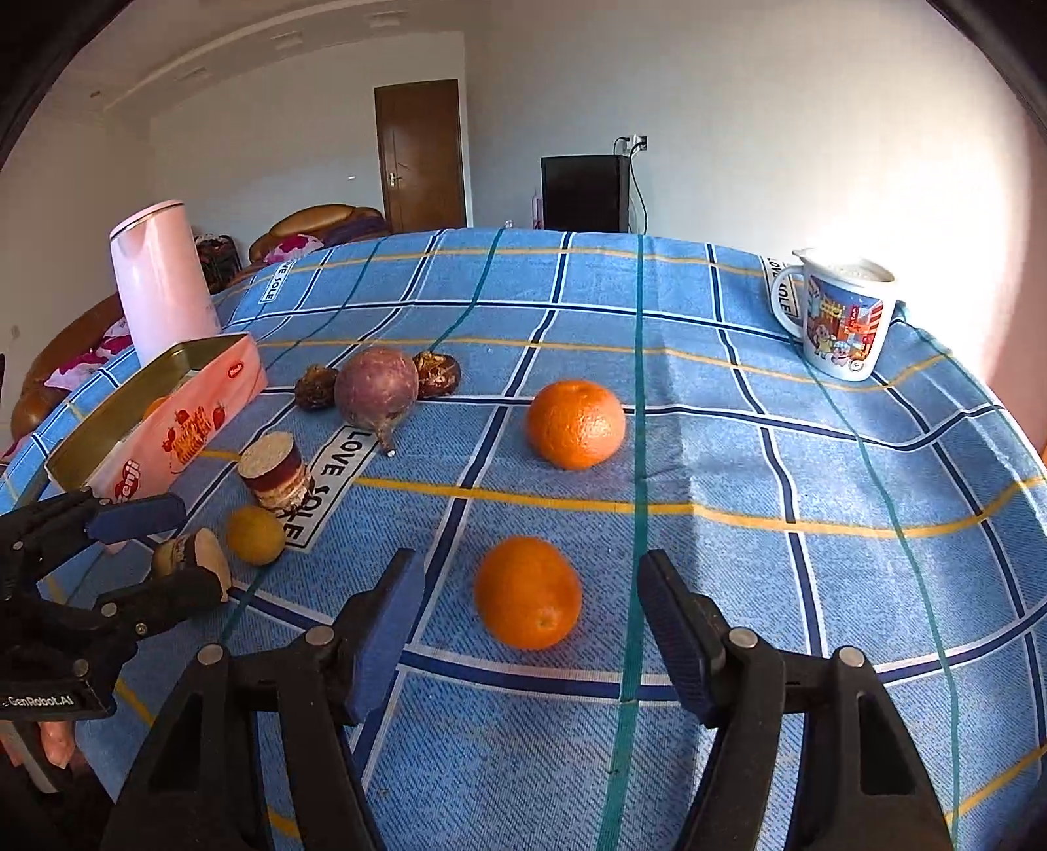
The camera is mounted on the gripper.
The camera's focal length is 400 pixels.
width of the orange at 527,593 in scene - 34 mm
deeper object, the printed mug at 841,315 vs the purple round root at 378,393 - the printed mug
depth to the orange at 527,593 - 112 mm
